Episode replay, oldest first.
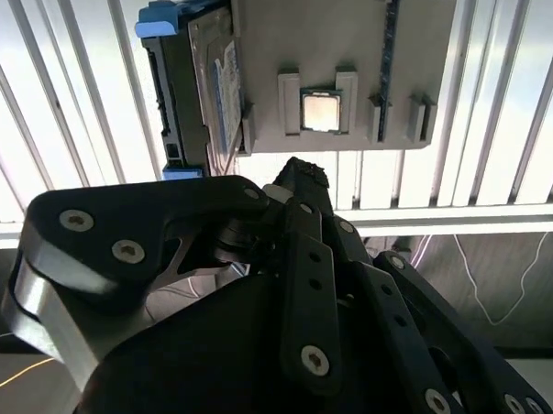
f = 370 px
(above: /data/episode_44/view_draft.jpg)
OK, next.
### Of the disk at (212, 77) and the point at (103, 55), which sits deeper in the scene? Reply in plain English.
Comparing the disk at (212, 77) with the point at (103, 55), the object at greater depth is the point at (103, 55).

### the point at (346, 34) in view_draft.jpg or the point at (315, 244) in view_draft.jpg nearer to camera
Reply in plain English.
Looking at the point at (346, 34) in view_draft.jpg and the point at (315, 244) in view_draft.jpg, what sits nearer the lens is the point at (315, 244) in view_draft.jpg.

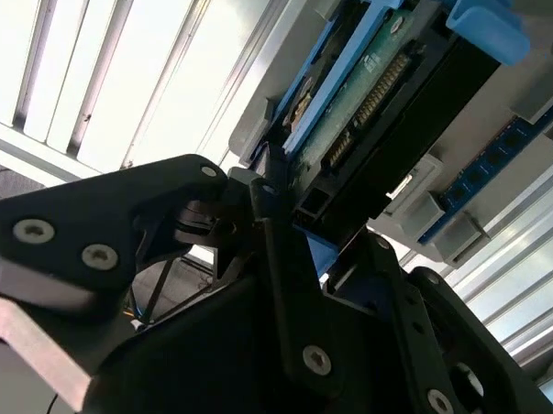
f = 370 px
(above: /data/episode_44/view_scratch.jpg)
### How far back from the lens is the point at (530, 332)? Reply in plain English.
The camera is separated from the point at (530, 332) by 36.2 centimeters.

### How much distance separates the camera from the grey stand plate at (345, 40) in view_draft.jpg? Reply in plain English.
The z-distance from the camera to the grey stand plate at (345, 40) in view_draft.jpg is 28.7 centimeters.

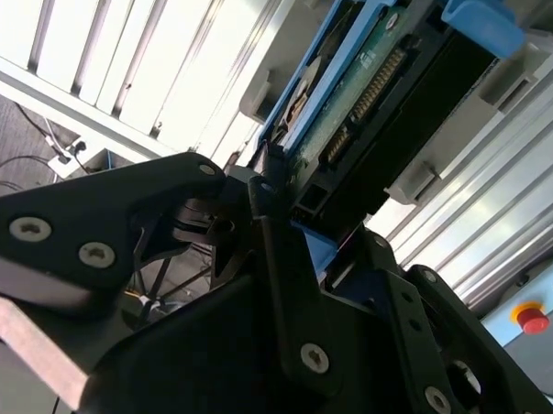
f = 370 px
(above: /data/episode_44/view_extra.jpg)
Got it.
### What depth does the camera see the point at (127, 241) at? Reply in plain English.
From where the picture was taken, the point at (127, 241) is about 7.5 centimeters away.

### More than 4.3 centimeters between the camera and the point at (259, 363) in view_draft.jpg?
yes

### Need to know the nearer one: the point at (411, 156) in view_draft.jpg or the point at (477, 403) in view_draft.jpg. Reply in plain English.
For the point at (411, 156) in view_draft.jpg versus the point at (477, 403) in view_draft.jpg, closer to the camera is the point at (477, 403) in view_draft.jpg.

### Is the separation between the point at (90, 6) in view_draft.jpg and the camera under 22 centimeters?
no

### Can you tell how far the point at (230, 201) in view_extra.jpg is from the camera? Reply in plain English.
The point at (230, 201) in view_extra.jpg appears at a camera distance of 11.3 centimeters.

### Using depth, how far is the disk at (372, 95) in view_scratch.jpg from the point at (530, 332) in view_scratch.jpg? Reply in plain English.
Going straight from the disk at (372, 95) in view_scratch.jpg to the point at (530, 332) in view_scratch.jpg covers 38.1 centimeters.

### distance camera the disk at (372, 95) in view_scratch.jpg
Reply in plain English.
The z-distance from the camera to the disk at (372, 95) in view_scratch.jpg is 10.1 centimeters.

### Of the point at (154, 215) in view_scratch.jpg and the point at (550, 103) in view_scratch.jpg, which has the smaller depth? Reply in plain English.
Between the point at (154, 215) in view_scratch.jpg and the point at (550, 103) in view_scratch.jpg, the one more in the foreground is the point at (154, 215) in view_scratch.jpg.

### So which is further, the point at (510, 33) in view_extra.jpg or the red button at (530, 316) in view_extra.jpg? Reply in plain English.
Of the point at (510, 33) in view_extra.jpg and the red button at (530, 316) in view_extra.jpg, the one farther from the camera is the red button at (530, 316) in view_extra.jpg.

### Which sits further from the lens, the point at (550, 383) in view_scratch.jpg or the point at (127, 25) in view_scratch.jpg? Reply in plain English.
Of the point at (127, 25) in view_scratch.jpg and the point at (550, 383) in view_scratch.jpg, the more remote from the camera is the point at (550, 383) in view_scratch.jpg.

